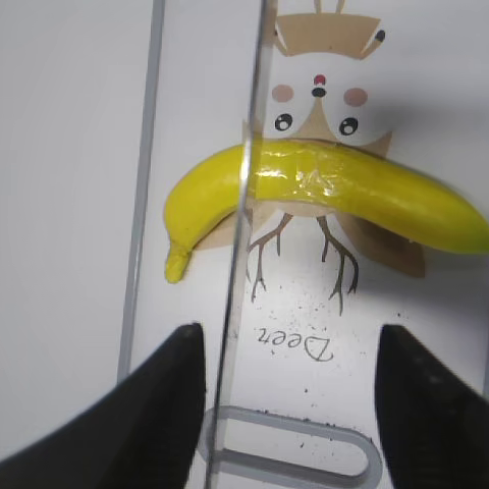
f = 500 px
Please say distance from gripper finger tip until the banana. Measure in cm. Roughly is fine.
Around 15 centimeters.

